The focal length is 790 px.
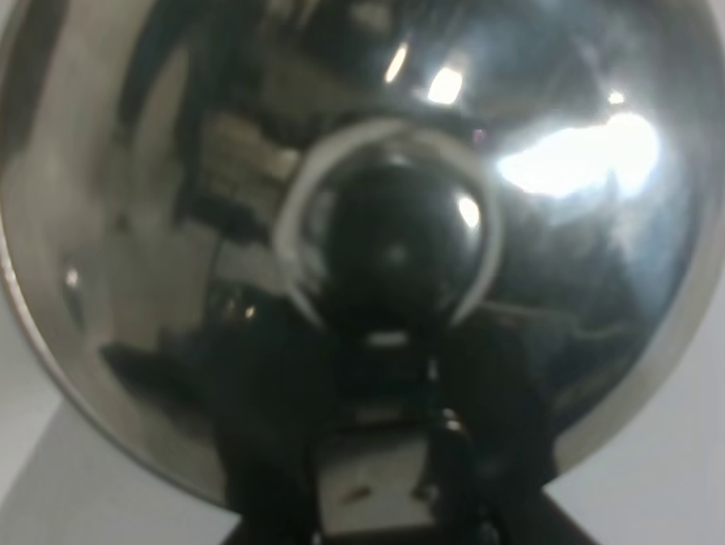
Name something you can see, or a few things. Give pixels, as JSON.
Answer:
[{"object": "lid knob", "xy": [397, 235]}]

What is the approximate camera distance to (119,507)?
0.30 metres

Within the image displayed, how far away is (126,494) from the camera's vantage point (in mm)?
296

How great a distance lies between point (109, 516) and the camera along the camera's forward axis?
0.971 feet

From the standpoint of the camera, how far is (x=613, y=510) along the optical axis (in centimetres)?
28.5
